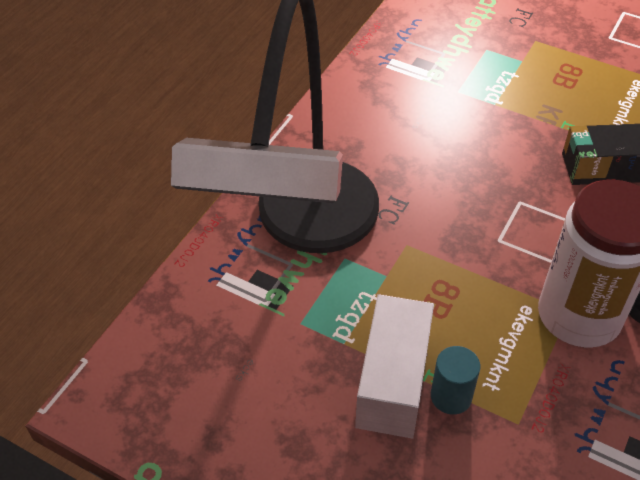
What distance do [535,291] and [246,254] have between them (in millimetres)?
273

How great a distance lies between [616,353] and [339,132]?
1.206 feet

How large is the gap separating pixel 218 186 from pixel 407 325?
299 millimetres

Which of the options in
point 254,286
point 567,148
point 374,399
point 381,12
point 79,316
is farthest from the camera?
point 79,316

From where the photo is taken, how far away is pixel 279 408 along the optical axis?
73.8 cm

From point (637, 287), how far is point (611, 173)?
207 mm

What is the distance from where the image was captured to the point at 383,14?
108.2cm

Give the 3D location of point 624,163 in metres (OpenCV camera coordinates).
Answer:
(0.303, -0.076, 0.877)

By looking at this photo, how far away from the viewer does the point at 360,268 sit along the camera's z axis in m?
0.832

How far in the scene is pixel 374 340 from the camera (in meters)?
0.717

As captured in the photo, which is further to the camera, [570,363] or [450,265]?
[450,265]

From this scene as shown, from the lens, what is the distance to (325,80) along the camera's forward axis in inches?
39.52

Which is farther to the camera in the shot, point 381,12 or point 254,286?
point 381,12

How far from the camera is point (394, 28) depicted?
1.064 metres

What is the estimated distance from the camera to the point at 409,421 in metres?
0.698

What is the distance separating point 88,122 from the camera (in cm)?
229.8

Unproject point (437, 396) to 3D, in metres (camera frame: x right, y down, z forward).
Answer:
(0.097, 0.129, 0.724)

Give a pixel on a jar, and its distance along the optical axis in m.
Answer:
(594,266), 0.688 m
